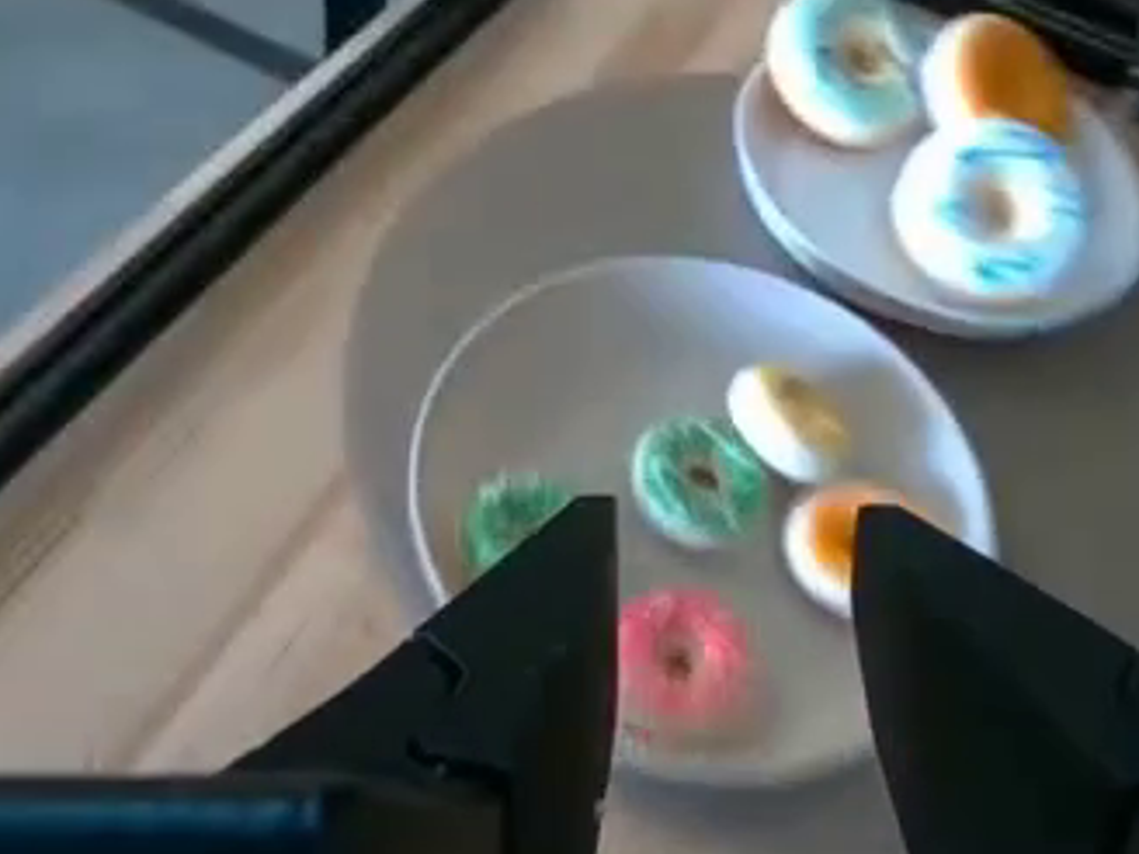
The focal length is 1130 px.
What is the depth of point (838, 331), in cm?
43.6
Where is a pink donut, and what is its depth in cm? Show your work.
Position in the image: (685, 637)
Endpoints: (687, 588), (687, 737)
Apparent size = 737 - 588 = 149 px
Actual size ≈ 4.8 cm
Distance = focal length · actual size / apparent size = 1130 · 4.8 / 149 = 36.4 cm
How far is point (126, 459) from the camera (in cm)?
38.2
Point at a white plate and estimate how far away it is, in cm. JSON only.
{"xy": [605, 352], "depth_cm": 42.7}
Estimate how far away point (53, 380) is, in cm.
37.7
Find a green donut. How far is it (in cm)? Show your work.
Position in the image: (699, 477)
Endpoints: (647, 432), (745, 530)
Apparent size = √((745 - 647)² + (530 - 432)²) = 139 px
Actual size ≈ 4.8 cm
Distance = focal length · actual size / apparent size = 1130 · 4.8 / 139 = 39.0 cm
